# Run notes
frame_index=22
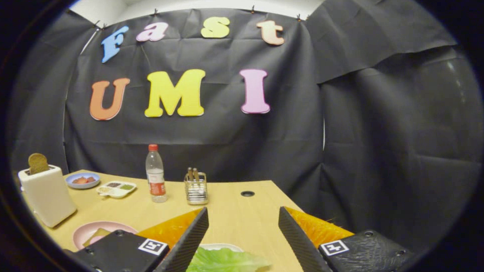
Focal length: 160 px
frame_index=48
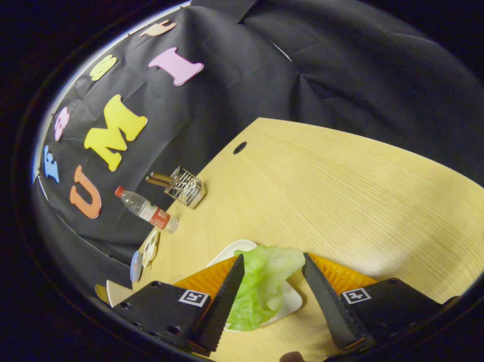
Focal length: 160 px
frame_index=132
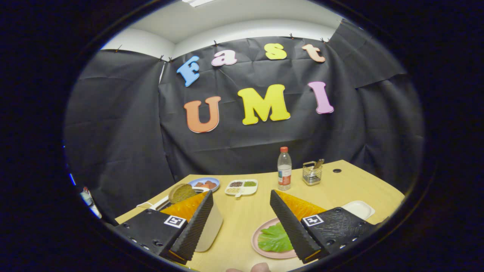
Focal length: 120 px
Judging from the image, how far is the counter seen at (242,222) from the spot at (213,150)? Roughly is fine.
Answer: Approx. 670 millimeters.
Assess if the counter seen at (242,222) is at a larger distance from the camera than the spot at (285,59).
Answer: No.
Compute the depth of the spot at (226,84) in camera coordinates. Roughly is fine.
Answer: Approx. 861 millimeters.
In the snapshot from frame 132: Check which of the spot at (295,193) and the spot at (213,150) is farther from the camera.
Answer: The spot at (213,150).
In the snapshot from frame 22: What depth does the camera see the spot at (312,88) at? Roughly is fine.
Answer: Approx. 909 millimeters.
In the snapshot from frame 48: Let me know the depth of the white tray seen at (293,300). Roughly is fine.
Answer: Approx. 99 millimeters.
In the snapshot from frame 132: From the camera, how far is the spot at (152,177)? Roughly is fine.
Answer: Approx. 700 millimeters.
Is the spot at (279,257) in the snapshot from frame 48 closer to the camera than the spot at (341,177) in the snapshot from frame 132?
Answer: Yes.
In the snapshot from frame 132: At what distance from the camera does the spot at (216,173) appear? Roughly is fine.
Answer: Approx. 897 millimeters.
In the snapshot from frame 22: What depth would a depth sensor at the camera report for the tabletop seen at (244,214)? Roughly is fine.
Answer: Approx. 427 millimeters.
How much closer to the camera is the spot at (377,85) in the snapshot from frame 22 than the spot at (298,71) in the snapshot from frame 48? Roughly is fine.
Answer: 102 millimeters.
